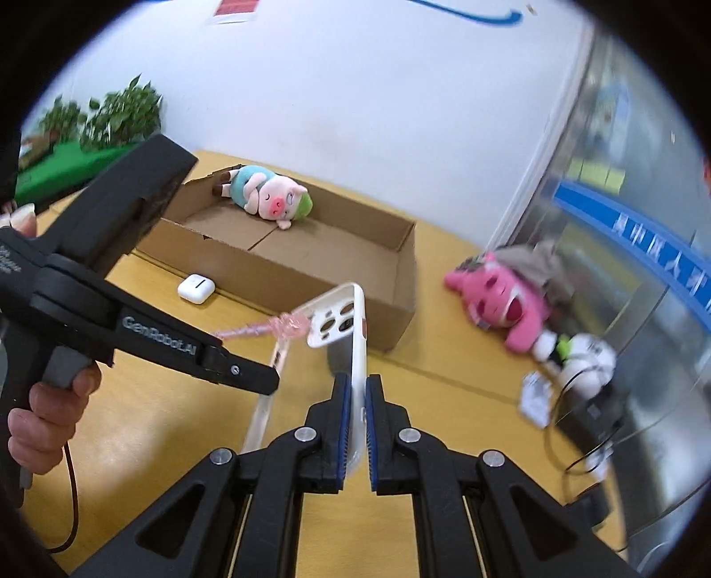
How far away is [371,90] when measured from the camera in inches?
29.60

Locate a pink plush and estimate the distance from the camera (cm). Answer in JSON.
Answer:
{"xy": [511, 303], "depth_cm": 45.1}

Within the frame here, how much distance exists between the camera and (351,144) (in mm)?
888

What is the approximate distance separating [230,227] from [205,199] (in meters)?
0.11

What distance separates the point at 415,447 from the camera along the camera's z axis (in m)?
0.07

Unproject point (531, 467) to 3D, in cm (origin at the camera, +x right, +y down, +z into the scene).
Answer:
(23.7, 21.7, 26.9)

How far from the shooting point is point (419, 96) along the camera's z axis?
2.425 ft

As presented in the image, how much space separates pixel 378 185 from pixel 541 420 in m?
0.93

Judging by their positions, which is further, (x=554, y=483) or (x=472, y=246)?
(x=472, y=246)

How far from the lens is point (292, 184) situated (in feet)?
1.64

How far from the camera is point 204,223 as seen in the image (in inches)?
17.65

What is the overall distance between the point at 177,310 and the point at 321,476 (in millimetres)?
314

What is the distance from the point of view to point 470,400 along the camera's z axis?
33.8cm

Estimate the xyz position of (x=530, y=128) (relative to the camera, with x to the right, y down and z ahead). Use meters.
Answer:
(0.650, -0.668, 0.705)

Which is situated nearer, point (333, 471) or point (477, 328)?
point (333, 471)

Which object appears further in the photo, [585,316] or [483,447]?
[585,316]

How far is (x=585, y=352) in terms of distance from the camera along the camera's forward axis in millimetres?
392

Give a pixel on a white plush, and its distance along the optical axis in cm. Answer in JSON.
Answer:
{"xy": [583, 360], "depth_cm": 37.7}

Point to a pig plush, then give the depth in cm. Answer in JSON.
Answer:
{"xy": [265, 198], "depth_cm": 48.6}

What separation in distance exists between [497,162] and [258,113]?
94.7 centimetres
